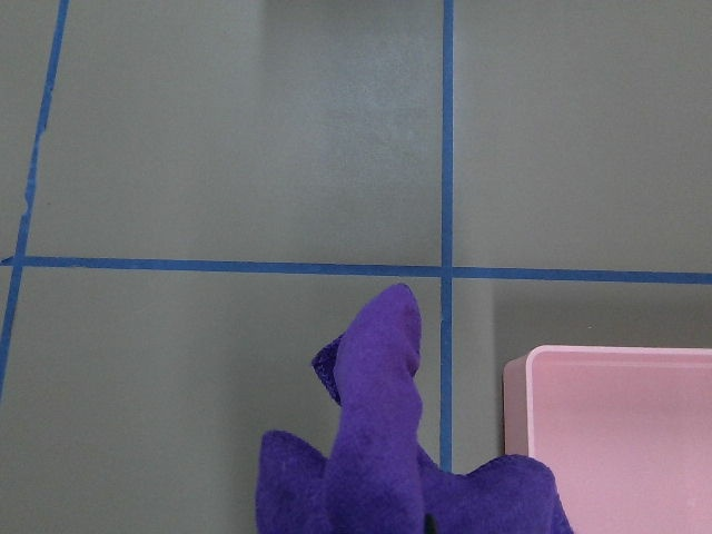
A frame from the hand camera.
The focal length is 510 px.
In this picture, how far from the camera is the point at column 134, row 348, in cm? It's 46.7cm away.
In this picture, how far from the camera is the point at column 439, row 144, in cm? It's 49.6cm away.
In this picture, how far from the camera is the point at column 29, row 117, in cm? It's 51.5cm away.
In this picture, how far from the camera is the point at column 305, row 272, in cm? It's 47.6cm away.
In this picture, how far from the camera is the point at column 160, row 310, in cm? It's 47.3cm away.
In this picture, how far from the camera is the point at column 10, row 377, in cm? It's 46.6cm away.
